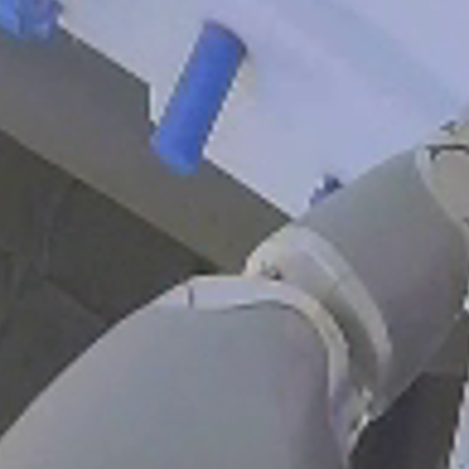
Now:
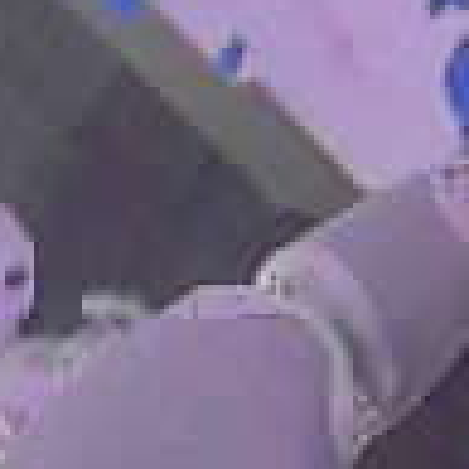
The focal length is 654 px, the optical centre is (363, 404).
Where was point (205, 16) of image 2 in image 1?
[285, 159]
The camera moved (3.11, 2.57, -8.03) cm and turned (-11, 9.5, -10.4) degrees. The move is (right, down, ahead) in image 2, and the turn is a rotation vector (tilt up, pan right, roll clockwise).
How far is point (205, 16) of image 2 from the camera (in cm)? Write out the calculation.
In image 1: (285, 159)
Lens distortion: too large to triangulate
Depth ~ 32.6 cm
